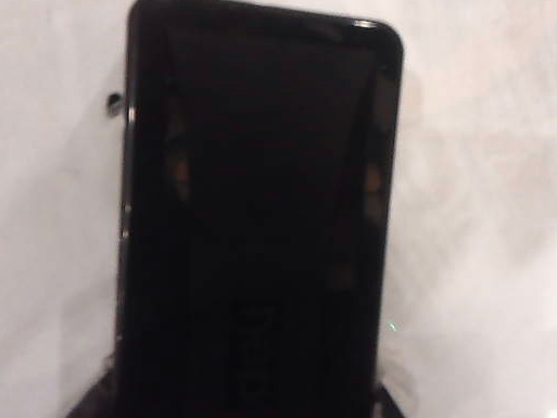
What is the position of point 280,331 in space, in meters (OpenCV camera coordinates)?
(0.000, 0.023, 0.093)

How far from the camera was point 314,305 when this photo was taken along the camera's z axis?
93 mm

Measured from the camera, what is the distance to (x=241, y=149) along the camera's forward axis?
0.295 feet

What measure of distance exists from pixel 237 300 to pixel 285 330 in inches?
0.42

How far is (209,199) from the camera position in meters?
0.090

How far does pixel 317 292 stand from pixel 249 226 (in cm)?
1.8

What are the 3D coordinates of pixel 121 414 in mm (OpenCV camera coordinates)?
(-27, 35, 87)

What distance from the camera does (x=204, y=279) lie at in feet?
0.299

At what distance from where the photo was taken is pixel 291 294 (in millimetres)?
93

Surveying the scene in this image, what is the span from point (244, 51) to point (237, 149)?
0.017 m

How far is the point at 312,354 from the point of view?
0.094 meters

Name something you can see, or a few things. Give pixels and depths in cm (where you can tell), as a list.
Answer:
- whiteboard [521,204]
- black eraser [258,224]: 9.2 cm

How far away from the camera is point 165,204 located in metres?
0.089

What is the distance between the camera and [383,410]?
0.290 ft
